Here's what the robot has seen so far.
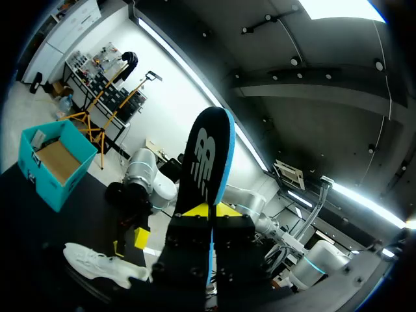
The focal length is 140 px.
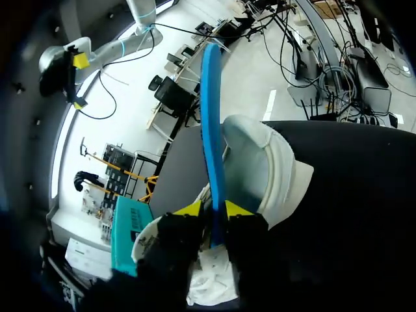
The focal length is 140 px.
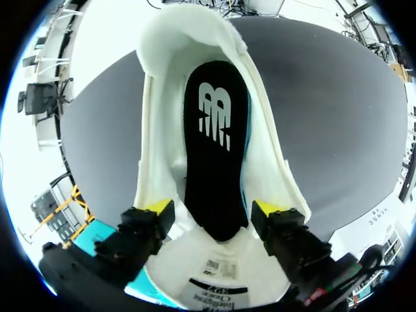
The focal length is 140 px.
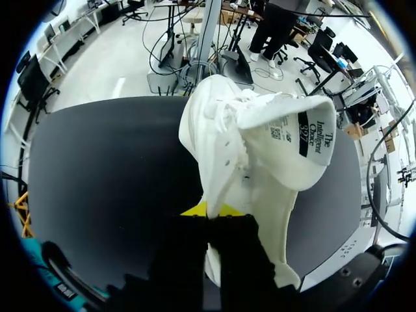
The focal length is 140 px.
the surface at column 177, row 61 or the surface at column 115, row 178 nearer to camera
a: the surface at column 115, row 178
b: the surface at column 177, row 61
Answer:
a: the surface at column 115, row 178
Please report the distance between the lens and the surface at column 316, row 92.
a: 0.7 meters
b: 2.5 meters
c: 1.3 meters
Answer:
c: 1.3 meters
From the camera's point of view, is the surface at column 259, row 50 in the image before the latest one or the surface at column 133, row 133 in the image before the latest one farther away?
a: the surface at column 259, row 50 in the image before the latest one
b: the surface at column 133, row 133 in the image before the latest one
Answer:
b: the surface at column 133, row 133 in the image before the latest one
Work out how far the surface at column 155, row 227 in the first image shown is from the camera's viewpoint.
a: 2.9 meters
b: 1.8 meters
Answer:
b: 1.8 meters
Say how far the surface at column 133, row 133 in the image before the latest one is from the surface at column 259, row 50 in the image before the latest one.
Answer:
0.2 meters
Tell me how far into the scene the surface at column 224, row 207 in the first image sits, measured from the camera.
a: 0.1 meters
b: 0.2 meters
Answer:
a: 0.1 meters
